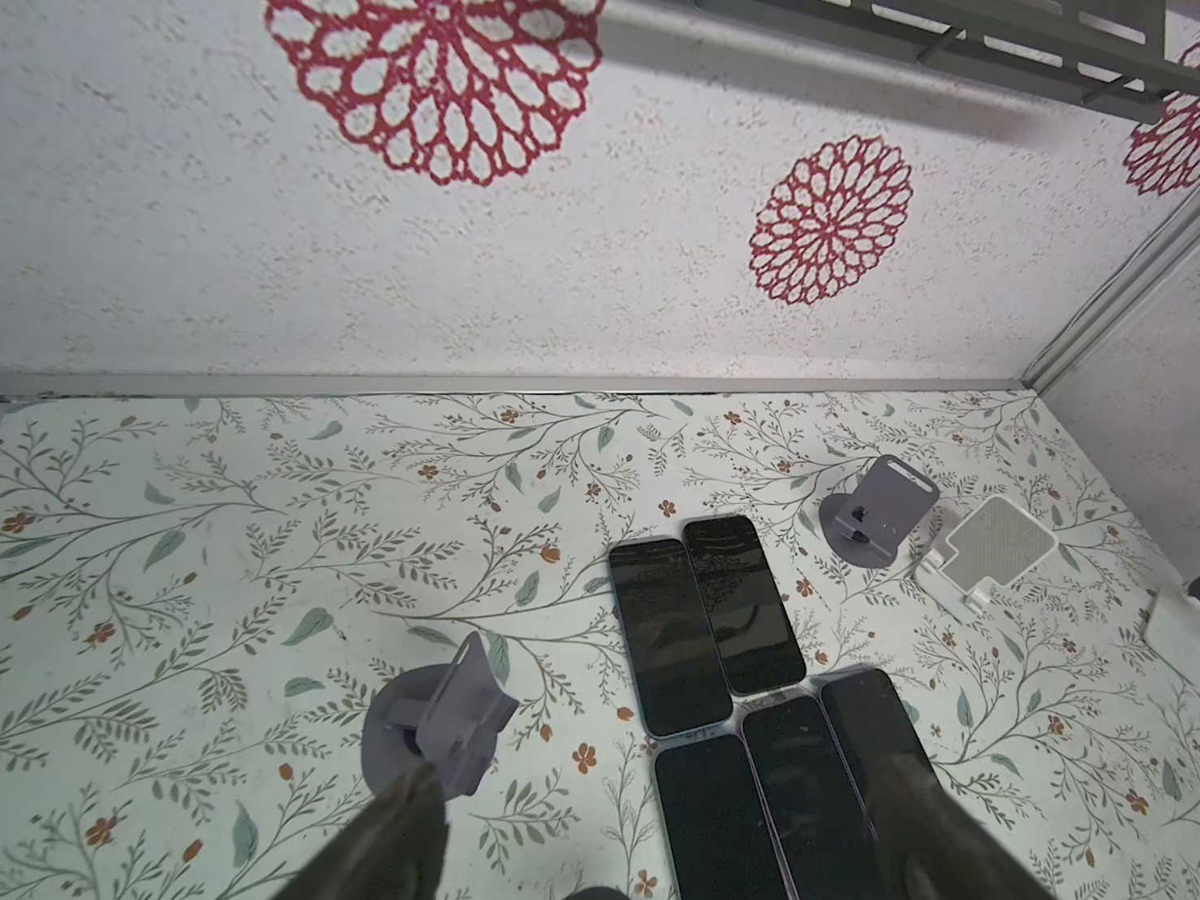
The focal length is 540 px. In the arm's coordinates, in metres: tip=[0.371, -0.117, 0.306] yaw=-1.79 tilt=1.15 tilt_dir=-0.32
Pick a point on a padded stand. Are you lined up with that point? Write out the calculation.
Padded stand: pixel (440, 712)
Where the gripper would land, going straight down: (544, 898)
Error right in the picture ≈ -0.068 m
Error up in the picture ≈ 0.068 m
Picture right, in the arm's axes = (cos(yaw), sin(yaw)) = (cos(-1.79), sin(-1.79)) = (-0.217, -0.976)
Picture up, in the arm's axes = (-sin(yaw), cos(yaw)) = (0.976, -0.217)
Move = error right × picture right + error up × picture up = -0.068 × (-0.217, -0.976) + 0.068 × (0.976, -0.217) = (0.081, 0.052) m
Target = tip + move = (0.371, -0.117) + (0.081, 0.052) = (0.452, -0.065) m
Length of the move = √(0.081² + 0.052²) = 0.096 m
Lined up (within 0.02 m)? 0.096 ≥ 0.02, so no
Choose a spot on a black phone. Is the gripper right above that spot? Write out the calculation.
Black phone: pixel (752, 631)
Where the gripper would land, going straight down: (544, 898)
Error right in the picture ≈ 0.146 m
Error up in the picture ≈ 0.169 m
Picture right, in the arm's axes = (cos(yaw), sin(yaw)) = (cos(-1.79), sin(-1.79)) = (-0.217, -0.976)
Picture up, in the arm's axes = (-sin(yaw), cos(yaw)) = (0.976, -0.217)
Move = error right × picture right + error up × picture up = 0.146 × (-0.217, -0.976) + 0.169 × (0.976, -0.217) = (0.133, -0.179) m
Target = tip + move = (0.371, -0.117) + (0.133, -0.179) = (0.504, -0.296) m
Length of the move = √(0.133² + (-0.179)²) = 0.223 m
Lined up (within 0.02 m)? 0.223 ≥ 0.02, so no
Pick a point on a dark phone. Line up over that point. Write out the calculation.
Dark phone: pixel (683, 695)
Where the gripper would land, going straight down: (544, 898)
Error right in the picture ≈ 0.086 m
Error up in the picture ≈ 0.116 m
Picture right, in the arm's axes = (cos(yaw), sin(yaw)) = (cos(-1.79), sin(-1.79)) = (-0.217, -0.976)
Picture up, in the arm's axes = (-sin(yaw), cos(yaw)) = (0.976, -0.217)
Move = error right × picture right + error up × picture up = 0.086 × (-0.217, -0.976) + 0.116 × (0.976, -0.217) = (0.095, -0.109) m
Target = tip + move = (0.371, -0.117) + (0.095, -0.109) = (0.466, -0.226) m
Length of the move = √(0.095² + (-0.109)²) = 0.145 m
Lined up already (within 0.02 m)? 0.145 ≥ 0.02, so no
